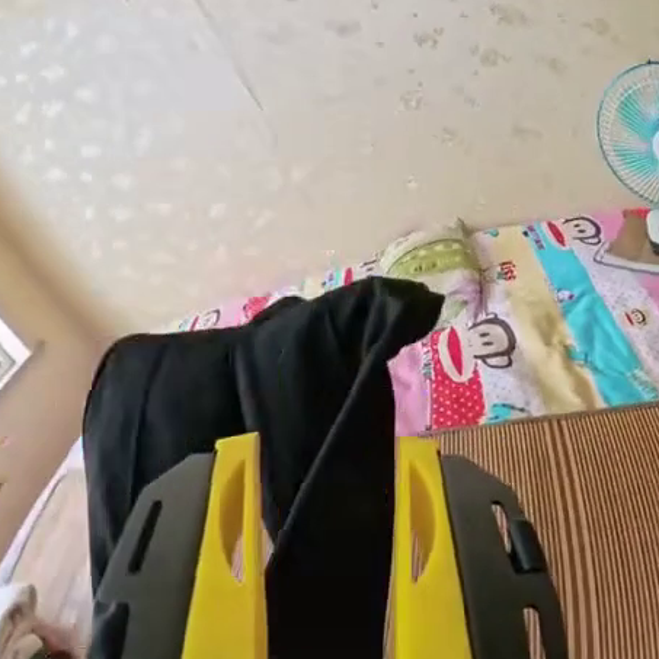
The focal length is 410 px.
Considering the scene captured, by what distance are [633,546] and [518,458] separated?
8.90 inches

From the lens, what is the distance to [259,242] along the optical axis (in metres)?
1.460

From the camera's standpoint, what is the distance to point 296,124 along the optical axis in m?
1.203

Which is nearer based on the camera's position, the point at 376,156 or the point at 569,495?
the point at 569,495

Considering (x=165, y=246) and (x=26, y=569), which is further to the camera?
(x=165, y=246)

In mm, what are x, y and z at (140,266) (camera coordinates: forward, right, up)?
(1608, -764, 289)

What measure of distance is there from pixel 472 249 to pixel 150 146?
1.093 meters

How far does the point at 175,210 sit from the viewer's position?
1.441 metres

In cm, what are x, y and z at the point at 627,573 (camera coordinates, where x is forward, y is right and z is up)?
(37.3, 39.0, -27.9)

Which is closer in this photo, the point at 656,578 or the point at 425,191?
the point at 656,578

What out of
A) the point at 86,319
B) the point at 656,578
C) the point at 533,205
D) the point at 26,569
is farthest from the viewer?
the point at 86,319

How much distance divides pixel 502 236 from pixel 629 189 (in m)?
0.429

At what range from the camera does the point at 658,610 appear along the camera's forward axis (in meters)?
0.316

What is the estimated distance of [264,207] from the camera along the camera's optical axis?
54.45 inches

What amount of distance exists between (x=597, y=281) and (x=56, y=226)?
6.327 feet

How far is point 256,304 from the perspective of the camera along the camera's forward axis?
1468 millimetres

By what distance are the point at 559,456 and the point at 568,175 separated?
905 millimetres

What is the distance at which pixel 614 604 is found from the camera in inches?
13.76

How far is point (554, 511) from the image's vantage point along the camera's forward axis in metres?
0.492

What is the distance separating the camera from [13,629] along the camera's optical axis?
1.521ft

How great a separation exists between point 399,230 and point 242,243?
0.551 metres

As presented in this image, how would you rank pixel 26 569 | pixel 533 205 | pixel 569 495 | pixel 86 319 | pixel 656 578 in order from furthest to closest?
1. pixel 86 319
2. pixel 533 205
3. pixel 26 569
4. pixel 569 495
5. pixel 656 578

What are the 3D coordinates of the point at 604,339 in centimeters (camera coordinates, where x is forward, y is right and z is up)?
(71.7, 54.1, 1.2)
